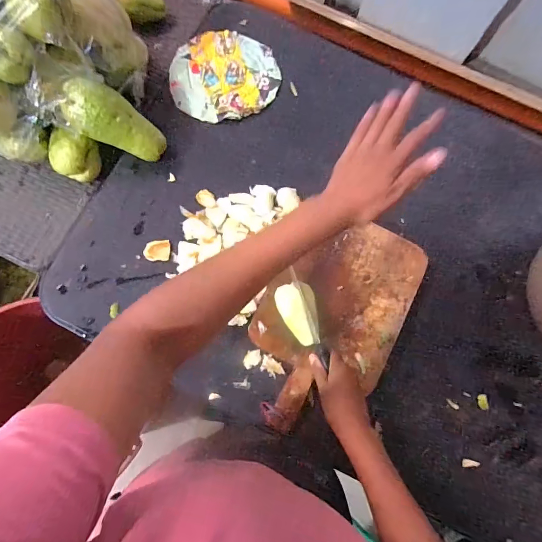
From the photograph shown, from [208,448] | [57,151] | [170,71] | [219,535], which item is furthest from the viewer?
[170,71]

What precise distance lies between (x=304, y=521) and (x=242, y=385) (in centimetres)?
33.2

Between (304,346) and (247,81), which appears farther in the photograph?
(247,81)

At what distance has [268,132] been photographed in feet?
2.398

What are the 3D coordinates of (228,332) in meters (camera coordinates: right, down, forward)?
(-0.075, 0.108, 0.636)

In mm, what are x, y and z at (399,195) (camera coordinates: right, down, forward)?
(130, -76, 383)

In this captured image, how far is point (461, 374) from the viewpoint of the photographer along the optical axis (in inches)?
26.98

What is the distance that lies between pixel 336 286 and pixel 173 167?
0.377 meters

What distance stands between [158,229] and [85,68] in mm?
283

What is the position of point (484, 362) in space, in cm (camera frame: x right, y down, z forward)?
(38.5, 16.7, 67.7)

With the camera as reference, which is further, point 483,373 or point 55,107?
point 483,373

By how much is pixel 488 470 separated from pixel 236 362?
476 mm

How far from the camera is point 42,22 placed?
1.737ft

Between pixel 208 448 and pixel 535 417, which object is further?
pixel 535 417

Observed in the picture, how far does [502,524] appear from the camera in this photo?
624 mm

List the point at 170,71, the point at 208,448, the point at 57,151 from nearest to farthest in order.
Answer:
the point at 208,448 < the point at 57,151 < the point at 170,71

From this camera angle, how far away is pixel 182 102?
0.722m

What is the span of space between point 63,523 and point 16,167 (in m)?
0.729

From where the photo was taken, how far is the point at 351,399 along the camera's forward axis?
1.654 feet

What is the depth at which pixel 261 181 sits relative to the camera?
0.715 meters

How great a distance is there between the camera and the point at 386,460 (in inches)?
17.62

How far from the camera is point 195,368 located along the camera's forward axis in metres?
0.602

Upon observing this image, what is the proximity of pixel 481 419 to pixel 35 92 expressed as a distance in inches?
36.40
